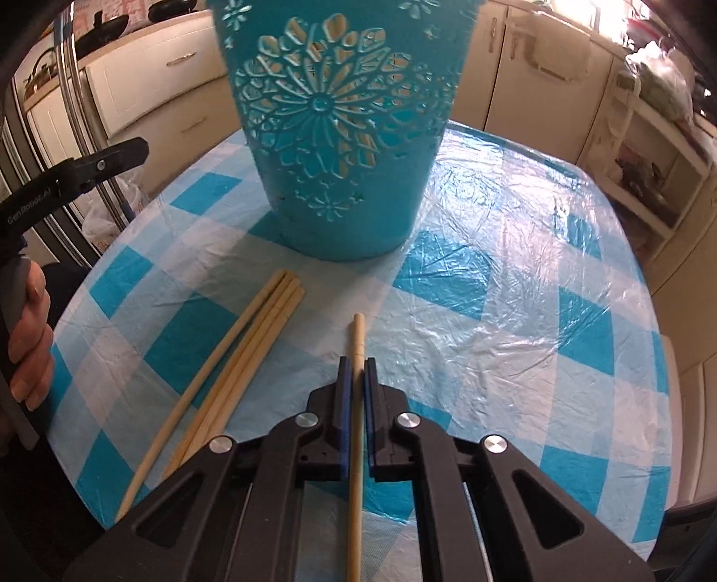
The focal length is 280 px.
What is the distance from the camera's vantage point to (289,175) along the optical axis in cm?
11.6

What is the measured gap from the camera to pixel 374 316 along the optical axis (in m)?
0.146

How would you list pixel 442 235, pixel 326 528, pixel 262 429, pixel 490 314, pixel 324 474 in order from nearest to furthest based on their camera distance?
pixel 324 474, pixel 326 528, pixel 262 429, pixel 490 314, pixel 442 235

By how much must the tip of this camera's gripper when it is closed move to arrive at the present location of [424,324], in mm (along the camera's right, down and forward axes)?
(33, -23, 14)

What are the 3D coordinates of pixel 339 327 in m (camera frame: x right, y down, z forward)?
(-0.010, 0.014, 0.142)

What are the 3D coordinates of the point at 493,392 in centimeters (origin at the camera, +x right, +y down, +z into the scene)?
(6.7, 4.7, 12.1)

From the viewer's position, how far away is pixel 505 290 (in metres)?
0.156

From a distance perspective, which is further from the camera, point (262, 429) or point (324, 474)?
point (262, 429)

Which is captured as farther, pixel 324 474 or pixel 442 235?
pixel 442 235

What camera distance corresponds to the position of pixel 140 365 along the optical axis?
0.400 feet

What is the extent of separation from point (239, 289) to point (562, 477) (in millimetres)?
211

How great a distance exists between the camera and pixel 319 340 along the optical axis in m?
0.138

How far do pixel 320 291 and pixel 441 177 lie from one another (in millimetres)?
157

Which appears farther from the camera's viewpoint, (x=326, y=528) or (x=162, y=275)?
(x=162, y=275)

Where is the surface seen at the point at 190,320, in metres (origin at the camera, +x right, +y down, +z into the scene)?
(-0.100, 0.013, 0.141)

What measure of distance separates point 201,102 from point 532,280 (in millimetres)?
1324

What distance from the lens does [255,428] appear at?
0.362 feet

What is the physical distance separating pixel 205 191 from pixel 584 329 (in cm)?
32.7

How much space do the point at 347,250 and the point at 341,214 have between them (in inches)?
1.10

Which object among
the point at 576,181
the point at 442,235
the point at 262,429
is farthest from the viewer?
the point at 576,181

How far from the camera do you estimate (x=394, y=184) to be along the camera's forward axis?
123 millimetres

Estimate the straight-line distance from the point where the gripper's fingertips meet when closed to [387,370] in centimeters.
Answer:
1.3

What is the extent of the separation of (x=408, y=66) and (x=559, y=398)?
172mm

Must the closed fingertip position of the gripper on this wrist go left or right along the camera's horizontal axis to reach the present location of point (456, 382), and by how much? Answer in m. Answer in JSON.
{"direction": "right", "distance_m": 0.047}

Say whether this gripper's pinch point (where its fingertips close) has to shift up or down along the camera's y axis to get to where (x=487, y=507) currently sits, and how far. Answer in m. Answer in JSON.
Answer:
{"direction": "down", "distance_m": 0.017}

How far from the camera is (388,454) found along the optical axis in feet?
0.224

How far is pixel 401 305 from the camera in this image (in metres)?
0.150
